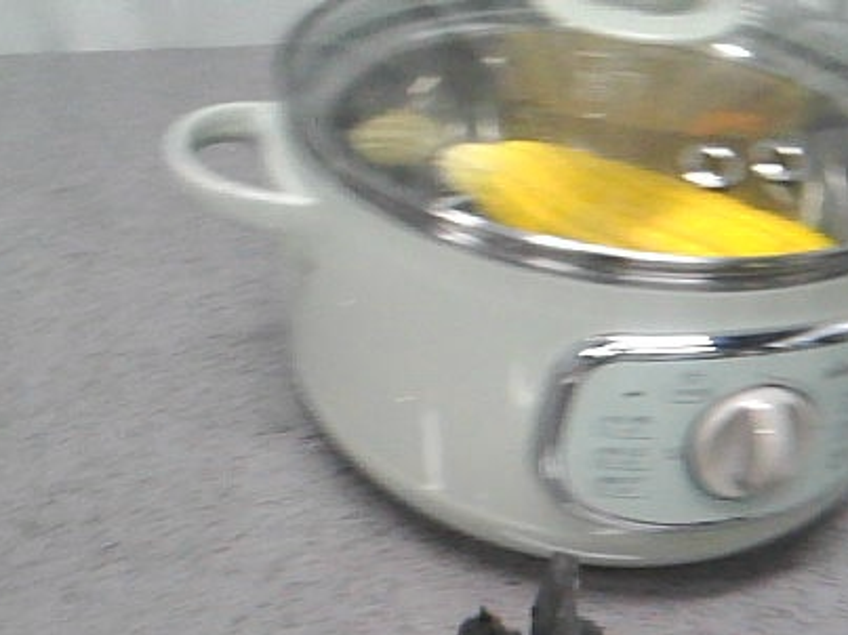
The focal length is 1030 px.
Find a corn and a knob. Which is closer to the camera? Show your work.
Corn: at (541, 188), depth ~ 41.5 cm
Knob: at (745, 442), depth ~ 30.5 cm
Comparison: 30.5 < 41.5
Closer to the camera: knob
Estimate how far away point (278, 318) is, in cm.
47.6
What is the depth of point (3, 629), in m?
0.337
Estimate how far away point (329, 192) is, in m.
0.312
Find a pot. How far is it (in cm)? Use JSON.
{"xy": [541, 345], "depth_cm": 29.5}
